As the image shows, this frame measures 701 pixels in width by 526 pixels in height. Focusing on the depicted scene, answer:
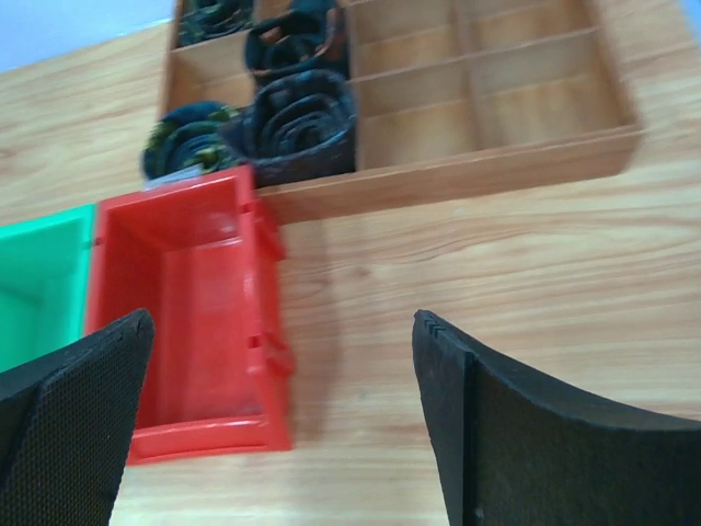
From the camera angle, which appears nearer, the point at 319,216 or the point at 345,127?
the point at 345,127

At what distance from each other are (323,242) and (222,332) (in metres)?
0.10

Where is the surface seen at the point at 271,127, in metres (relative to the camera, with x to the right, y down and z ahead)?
(-0.061, -0.104, 0.356)

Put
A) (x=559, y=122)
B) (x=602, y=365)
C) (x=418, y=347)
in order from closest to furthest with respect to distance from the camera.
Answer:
(x=418, y=347) < (x=602, y=365) < (x=559, y=122)

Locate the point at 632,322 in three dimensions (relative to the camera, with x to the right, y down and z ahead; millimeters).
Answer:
(171, 36, 305)

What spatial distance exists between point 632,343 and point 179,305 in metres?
0.31

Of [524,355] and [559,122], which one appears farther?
[559,122]

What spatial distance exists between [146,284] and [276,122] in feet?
0.53

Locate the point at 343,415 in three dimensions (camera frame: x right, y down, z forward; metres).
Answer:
(-0.005, 0.102, 0.314)

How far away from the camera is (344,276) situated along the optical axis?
35.2 centimetres

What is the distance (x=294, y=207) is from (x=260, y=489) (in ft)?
0.65

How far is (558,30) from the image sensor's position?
1.289ft

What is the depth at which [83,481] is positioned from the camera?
0.10m

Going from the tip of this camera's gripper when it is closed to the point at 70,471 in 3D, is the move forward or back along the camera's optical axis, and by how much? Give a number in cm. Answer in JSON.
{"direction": "back", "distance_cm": 5.8}

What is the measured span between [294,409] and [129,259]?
0.534 ft

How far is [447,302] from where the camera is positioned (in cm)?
33.0

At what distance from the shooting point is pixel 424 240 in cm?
35.1

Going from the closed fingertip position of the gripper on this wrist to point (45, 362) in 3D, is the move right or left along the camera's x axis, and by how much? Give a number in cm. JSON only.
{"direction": "left", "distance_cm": 4.3}

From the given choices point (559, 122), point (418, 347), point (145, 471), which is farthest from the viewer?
point (559, 122)

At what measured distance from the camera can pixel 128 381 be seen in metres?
0.12

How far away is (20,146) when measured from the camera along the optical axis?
48.4 centimetres

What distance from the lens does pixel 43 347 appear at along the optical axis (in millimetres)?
377

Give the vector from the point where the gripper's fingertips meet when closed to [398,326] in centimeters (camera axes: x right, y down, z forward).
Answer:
(5.3, 2.5, 18.3)

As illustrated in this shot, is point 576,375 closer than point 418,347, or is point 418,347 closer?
point 418,347

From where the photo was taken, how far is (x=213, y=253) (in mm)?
378

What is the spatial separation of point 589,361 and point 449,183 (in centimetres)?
14.3

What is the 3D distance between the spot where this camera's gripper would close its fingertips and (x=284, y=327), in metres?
0.20
